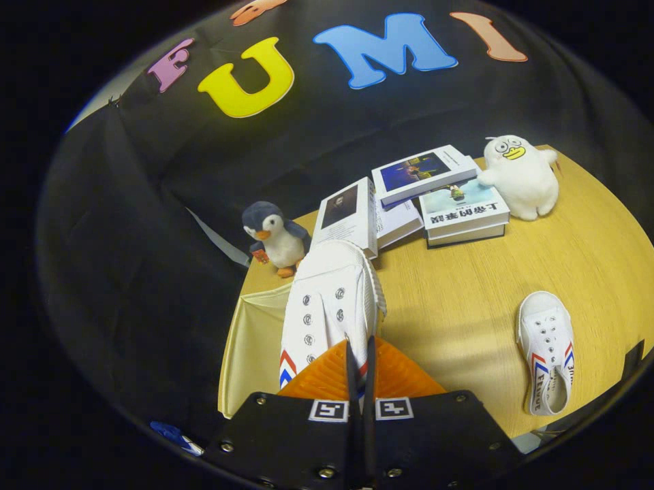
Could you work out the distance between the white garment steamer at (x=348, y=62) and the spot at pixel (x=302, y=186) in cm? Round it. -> This photo doesn't show any white garment steamer.
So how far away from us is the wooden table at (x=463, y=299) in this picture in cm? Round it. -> Roughly 32 centimetres.
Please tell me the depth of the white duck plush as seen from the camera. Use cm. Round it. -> Roughly 28 centimetres.
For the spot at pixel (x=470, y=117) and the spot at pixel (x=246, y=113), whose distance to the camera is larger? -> The spot at pixel (x=246, y=113).
